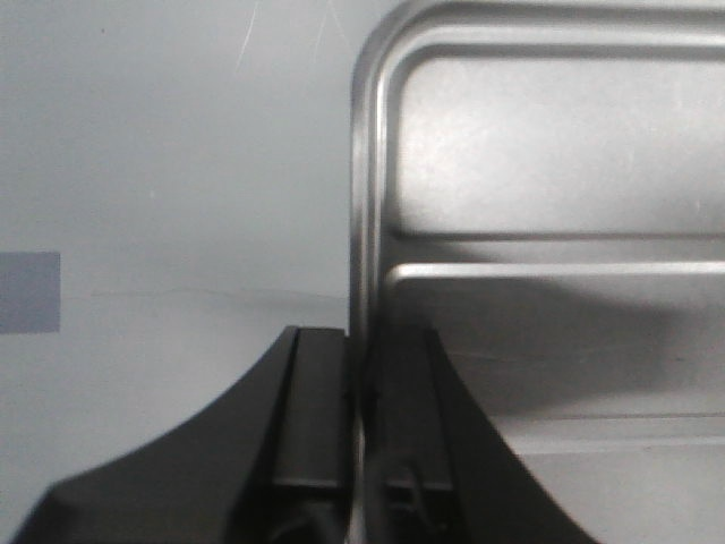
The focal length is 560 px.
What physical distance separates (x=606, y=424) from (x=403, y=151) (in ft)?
0.268

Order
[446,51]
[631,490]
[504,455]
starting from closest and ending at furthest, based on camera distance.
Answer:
[504,455], [446,51], [631,490]

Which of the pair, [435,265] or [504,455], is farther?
[435,265]

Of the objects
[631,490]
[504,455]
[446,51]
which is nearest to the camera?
[504,455]

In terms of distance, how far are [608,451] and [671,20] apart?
9.9cm

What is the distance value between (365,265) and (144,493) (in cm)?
6.7

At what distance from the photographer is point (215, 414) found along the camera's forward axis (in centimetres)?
8.0

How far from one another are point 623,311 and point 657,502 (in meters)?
0.058

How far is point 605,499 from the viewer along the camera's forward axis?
147 millimetres

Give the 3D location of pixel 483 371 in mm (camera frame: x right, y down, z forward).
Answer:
(31, 28, 130)

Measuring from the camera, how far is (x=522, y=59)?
0.118 meters

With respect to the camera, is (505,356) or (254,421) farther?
(505,356)

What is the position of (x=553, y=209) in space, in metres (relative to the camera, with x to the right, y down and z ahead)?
(0.045, -0.009, 0.127)

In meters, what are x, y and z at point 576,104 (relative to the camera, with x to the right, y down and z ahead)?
(0.049, -0.031, 0.122)

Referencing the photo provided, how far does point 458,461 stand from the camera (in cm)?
7.2

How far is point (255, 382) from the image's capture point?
0.297ft

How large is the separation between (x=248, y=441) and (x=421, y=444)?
0.023m

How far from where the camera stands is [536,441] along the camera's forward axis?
0.137 m

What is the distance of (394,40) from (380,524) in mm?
86

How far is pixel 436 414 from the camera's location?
83mm

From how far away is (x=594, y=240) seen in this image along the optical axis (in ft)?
0.421

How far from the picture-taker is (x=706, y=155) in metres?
0.125
